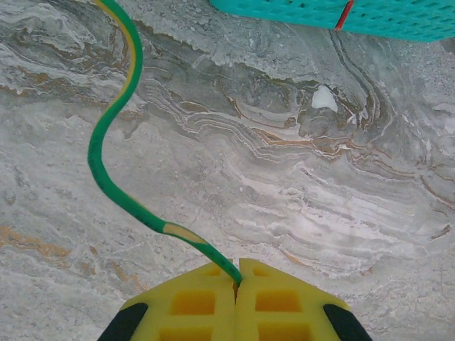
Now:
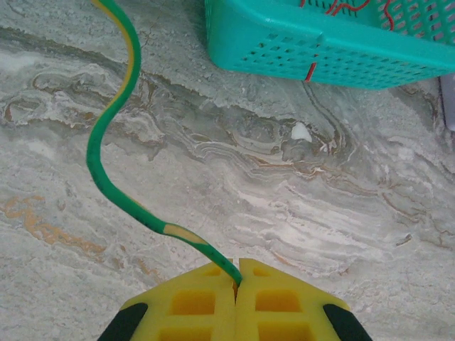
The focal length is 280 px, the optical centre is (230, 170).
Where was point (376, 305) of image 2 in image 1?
[402, 308]
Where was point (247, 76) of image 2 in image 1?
[256, 22]
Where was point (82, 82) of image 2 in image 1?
[29, 31]
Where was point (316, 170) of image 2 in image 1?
[340, 147]
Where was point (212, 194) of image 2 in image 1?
[208, 180]
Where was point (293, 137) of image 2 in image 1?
[314, 105]
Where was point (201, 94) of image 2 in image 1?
[195, 47]
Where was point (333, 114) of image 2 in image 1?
[367, 75]
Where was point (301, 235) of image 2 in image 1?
[317, 229]
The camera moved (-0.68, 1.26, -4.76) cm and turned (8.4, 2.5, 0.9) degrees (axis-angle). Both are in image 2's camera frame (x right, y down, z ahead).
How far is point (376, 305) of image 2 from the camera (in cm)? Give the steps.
In image 1: (402, 308)
Lens distortion: small
Corrected for the turn = (402, 308) rotated by (-8.4, -2.5, -0.9) degrees = (402, 356)
Parallax in y = 356 - 305 = 51 px
Pixels from centre = 356 - 170 = 186 px
Depth = (focal length × move down - pixels from centre × move ahead) / parallax = (280 × 1.26 - 186 × (-4.76)) / 51 = (352.8 - (-885.36)) / 51 = 1238.16 / 51 = 24.3 cm
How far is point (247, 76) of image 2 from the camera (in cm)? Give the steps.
In image 1: (256, 22)
Lens distortion: small
Corrected for the turn = (256, 22) rotated by (-8.4, -2.5, -0.9) degrees = (241, 71)
Parallax in x = 241 - 247 = -6 px, too small to triangulate
Depth ≈ 24.5 cm
